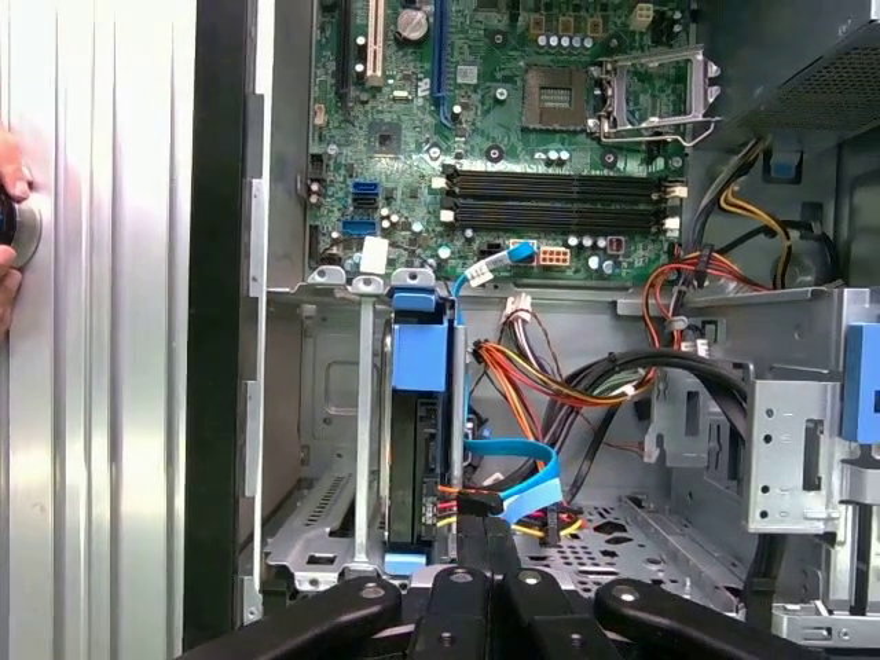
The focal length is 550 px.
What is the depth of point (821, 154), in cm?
36.4
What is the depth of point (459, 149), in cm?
35.6
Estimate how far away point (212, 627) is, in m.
0.203
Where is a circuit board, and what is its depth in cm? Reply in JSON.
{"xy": [509, 109], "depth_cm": 35.5}
